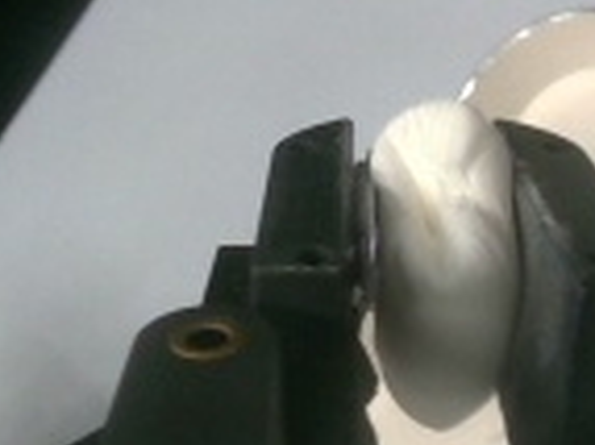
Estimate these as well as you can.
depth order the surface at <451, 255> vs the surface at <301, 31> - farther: The surface at <301, 31>.
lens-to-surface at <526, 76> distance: 25.4 cm.
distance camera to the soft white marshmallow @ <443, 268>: 8.9 cm.
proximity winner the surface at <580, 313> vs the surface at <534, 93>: The surface at <580, 313>.
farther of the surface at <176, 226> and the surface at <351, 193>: The surface at <176, 226>.
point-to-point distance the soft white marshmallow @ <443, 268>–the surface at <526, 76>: 17.9 cm.
